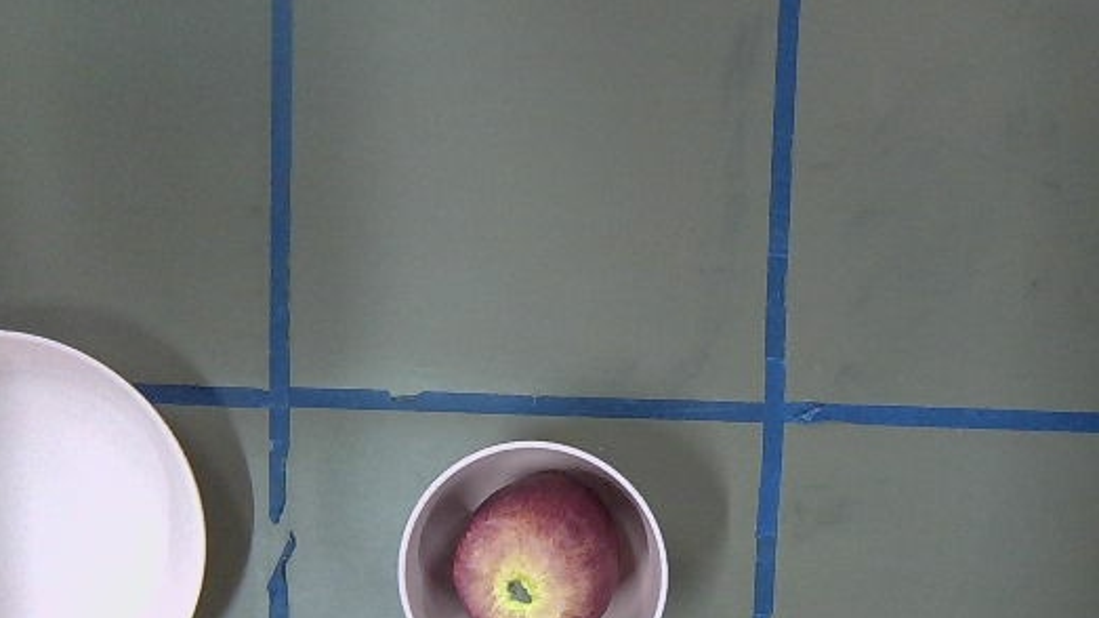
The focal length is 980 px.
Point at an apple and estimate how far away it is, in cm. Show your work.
Position in the image: (536, 551)
Edge pixels: (466, 611), (610, 515)
Span in pixels = sqrt((610 - 466)^2 + (611 - 515)^2) = 173 px
True span ≈ 7.5 cm
Depth = focal length * true span / span in pixels = 980 * 7.5 / 173 = 42.5 cm
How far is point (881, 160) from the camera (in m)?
0.46
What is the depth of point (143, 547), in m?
0.48
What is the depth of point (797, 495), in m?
0.48
